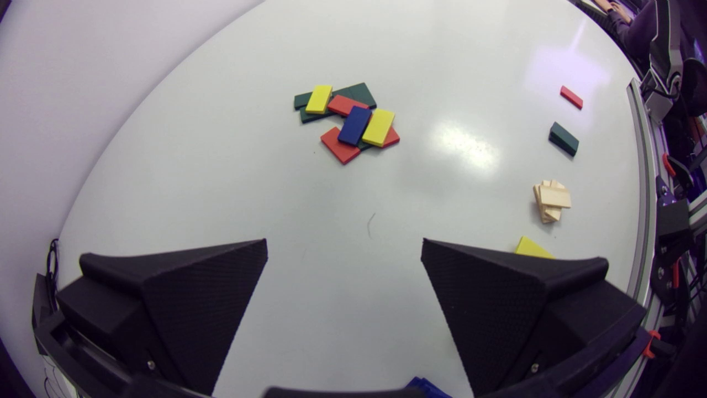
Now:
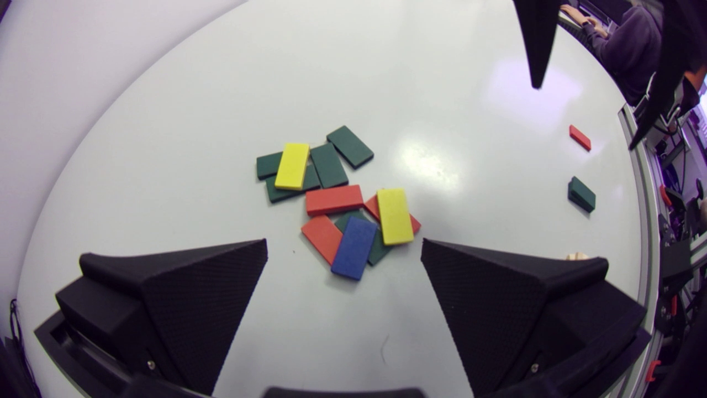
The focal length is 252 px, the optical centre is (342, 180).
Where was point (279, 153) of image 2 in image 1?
[311, 92]
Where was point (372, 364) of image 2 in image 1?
[358, 236]
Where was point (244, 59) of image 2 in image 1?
[288, 33]
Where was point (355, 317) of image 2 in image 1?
[350, 198]
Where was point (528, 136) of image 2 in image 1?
[515, 90]
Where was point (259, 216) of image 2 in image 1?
[293, 132]
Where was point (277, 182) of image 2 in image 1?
[307, 109]
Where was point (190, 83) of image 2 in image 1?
[244, 51]
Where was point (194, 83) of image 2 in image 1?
[247, 51]
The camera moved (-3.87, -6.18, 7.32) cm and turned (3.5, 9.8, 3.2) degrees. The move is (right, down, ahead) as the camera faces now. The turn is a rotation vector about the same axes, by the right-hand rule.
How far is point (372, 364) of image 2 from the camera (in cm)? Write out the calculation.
Match in image 1: (358, 236)
Lens distortion: too large to triangulate
Estimated depth ~ 13.4 cm
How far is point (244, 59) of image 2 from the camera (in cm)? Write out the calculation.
Match in image 1: (288, 33)
Lens distortion: too large to triangulate
Estimated depth ~ 30.9 cm
